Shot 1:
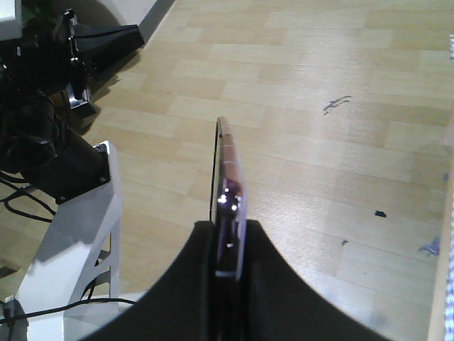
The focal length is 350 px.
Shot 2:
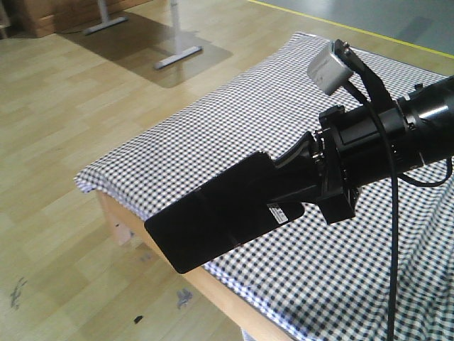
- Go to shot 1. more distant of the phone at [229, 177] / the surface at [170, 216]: the surface at [170, 216]
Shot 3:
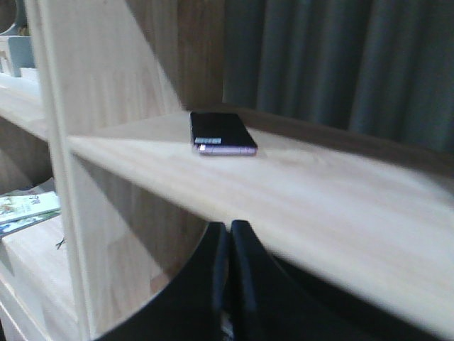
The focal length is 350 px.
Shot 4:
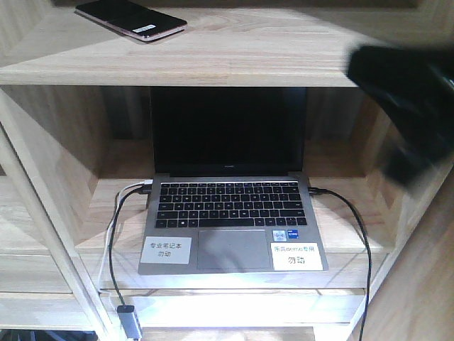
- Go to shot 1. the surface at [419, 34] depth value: 1.533 m
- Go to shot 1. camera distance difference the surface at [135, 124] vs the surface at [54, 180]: 1.257 m
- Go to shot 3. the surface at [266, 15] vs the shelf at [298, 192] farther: the surface at [266, 15]
